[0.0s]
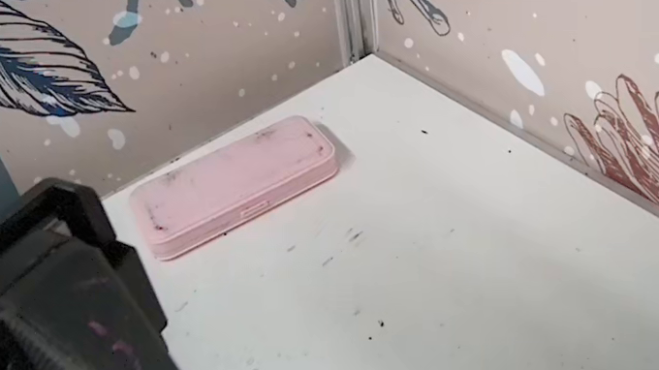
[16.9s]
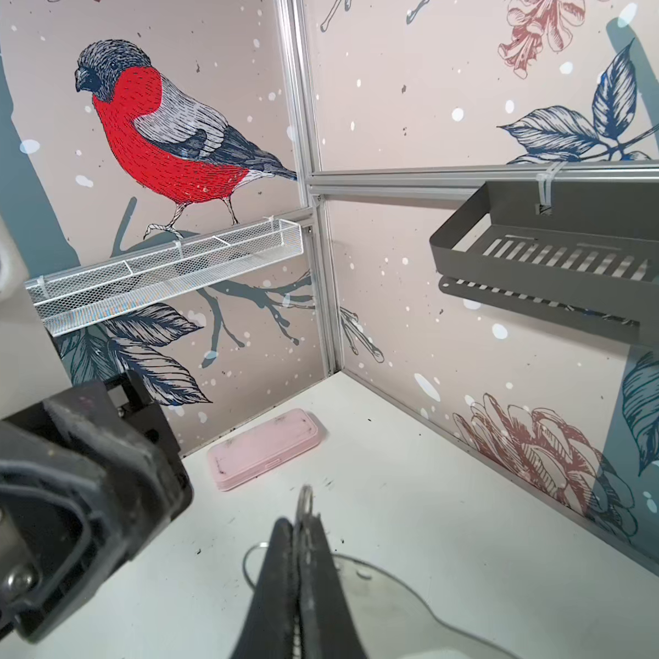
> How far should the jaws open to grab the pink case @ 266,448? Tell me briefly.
The pink case @ 266,448: about 8.8 cm.
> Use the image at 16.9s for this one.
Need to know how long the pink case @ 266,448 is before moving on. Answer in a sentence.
That's around 21.4 cm.
